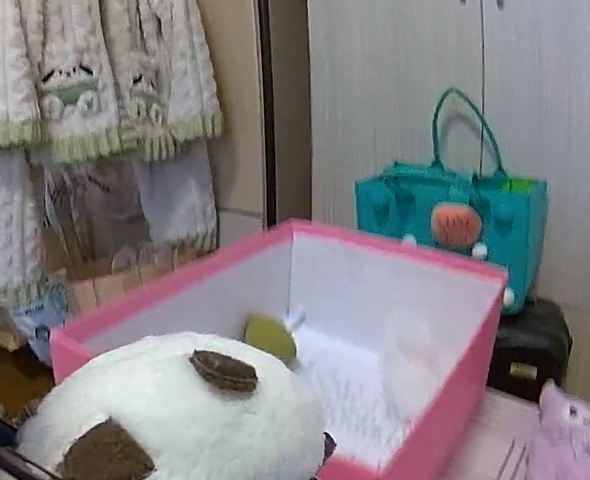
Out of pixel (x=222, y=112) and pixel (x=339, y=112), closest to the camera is pixel (x=339, y=112).
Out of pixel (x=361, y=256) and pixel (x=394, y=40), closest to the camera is pixel (x=361, y=256).
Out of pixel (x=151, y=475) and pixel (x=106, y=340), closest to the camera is pixel (x=151, y=475).
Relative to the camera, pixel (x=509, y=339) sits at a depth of 919 millimeters.
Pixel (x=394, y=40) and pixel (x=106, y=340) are 921 millimeters apart.
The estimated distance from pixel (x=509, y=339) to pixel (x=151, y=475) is 904 millimeters.
